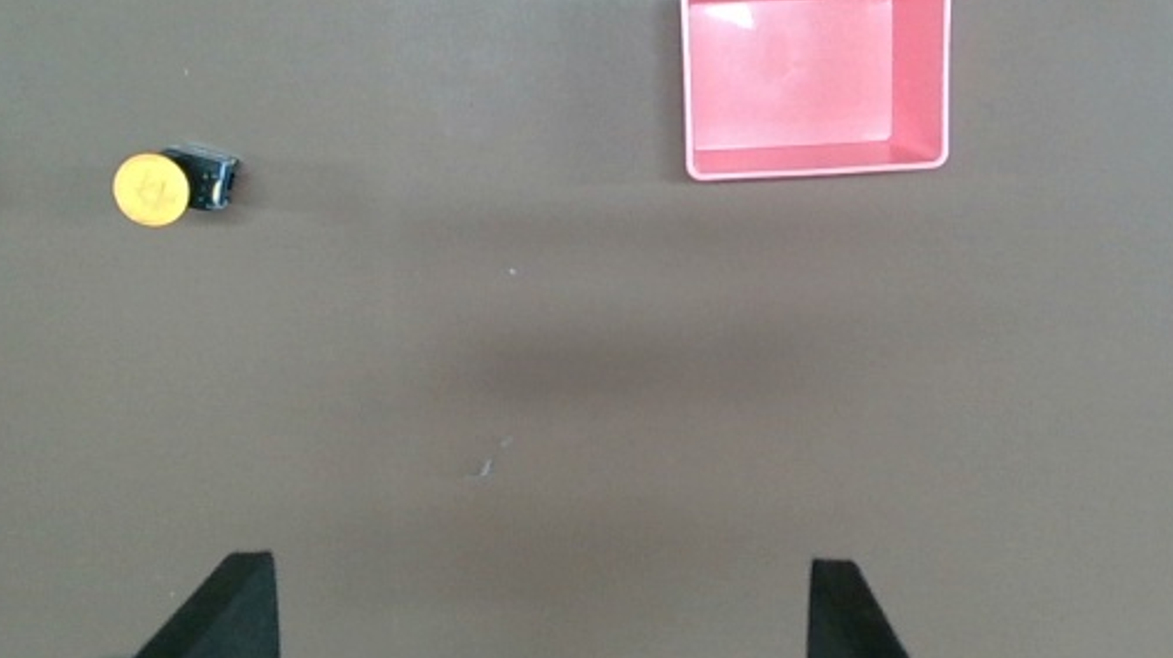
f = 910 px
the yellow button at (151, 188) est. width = 1.5 in.
